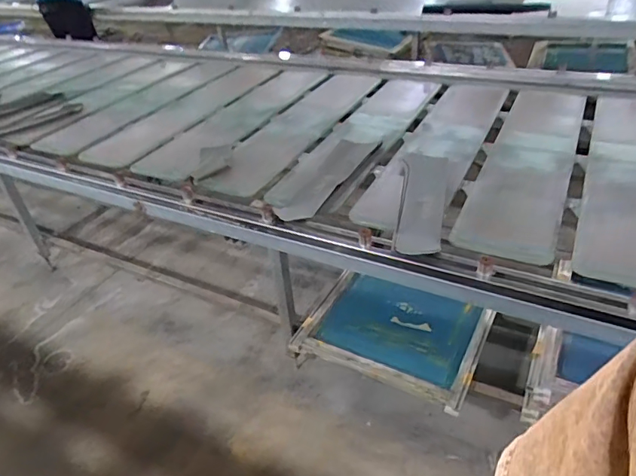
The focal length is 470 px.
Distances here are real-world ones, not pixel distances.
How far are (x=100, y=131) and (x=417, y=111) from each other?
3.639 feet

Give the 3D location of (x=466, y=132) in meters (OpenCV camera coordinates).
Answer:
(0.414, -0.296, 1.309)

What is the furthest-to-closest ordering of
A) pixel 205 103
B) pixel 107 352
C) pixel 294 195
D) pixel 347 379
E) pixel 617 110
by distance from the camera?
pixel 205 103, pixel 107 352, pixel 347 379, pixel 617 110, pixel 294 195

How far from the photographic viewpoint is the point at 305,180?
1.184m

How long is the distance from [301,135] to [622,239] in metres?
0.859

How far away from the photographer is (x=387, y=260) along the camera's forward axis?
884 millimetres

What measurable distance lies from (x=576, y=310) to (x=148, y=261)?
1.858 metres

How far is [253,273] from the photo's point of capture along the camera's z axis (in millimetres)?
2014

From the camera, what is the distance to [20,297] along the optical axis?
1.954 m

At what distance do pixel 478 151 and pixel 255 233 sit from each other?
0.632 m

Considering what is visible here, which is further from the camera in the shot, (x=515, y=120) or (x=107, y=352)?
(x=107, y=352)

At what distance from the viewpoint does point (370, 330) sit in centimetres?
145.7

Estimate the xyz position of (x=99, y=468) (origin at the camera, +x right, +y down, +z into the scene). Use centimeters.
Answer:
(-63.1, 66.5, 134.8)

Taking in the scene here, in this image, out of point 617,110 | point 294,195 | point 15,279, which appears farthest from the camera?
point 15,279

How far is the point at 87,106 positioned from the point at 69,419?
113.9 centimetres

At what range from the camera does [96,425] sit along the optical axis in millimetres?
1503

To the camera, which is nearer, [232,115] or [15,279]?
[232,115]

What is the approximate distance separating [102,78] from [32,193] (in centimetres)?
69.2

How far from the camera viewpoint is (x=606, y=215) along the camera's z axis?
975 millimetres

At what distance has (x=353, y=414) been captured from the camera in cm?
144.6

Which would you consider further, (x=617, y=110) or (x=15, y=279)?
(x=15, y=279)

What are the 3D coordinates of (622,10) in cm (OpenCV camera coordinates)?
(132.7, -99.2, 203.7)

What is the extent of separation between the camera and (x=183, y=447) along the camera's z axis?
1.395 meters
